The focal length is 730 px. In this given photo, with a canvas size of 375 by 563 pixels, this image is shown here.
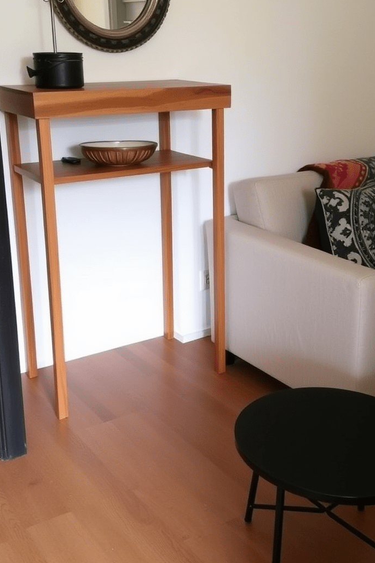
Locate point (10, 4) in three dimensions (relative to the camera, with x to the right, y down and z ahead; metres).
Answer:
(-0.59, -0.92, 2.40)

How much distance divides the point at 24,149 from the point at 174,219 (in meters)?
0.69

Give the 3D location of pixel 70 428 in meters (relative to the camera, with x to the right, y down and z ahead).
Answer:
(-0.39, 0.49, 2.45)

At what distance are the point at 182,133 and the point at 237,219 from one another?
0.41m

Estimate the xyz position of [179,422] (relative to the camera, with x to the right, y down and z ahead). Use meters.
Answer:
(-0.03, 0.48, 2.48)

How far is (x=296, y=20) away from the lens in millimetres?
2979

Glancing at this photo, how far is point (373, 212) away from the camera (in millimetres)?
2732

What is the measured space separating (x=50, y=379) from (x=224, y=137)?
1154 mm

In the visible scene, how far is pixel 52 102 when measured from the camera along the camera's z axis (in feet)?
7.16

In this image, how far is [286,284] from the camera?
2482 millimetres

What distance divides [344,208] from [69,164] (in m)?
1.01

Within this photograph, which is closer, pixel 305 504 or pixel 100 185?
pixel 305 504

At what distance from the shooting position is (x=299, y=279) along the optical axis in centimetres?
242

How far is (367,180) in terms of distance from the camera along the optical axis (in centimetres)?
295

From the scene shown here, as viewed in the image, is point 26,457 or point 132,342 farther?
point 132,342

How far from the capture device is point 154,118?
2.84 meters

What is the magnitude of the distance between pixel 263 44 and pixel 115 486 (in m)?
1.82

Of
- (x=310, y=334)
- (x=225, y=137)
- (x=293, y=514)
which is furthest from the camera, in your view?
(x=225, y=137)

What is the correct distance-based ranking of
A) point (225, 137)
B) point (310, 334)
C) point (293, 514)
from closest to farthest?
point (293, 514), point (310, 334), point (225, 137)

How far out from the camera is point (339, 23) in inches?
122

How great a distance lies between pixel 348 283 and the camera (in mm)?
2215

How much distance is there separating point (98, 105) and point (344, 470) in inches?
52.8

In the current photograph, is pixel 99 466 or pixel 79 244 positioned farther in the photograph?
pixel 79 244
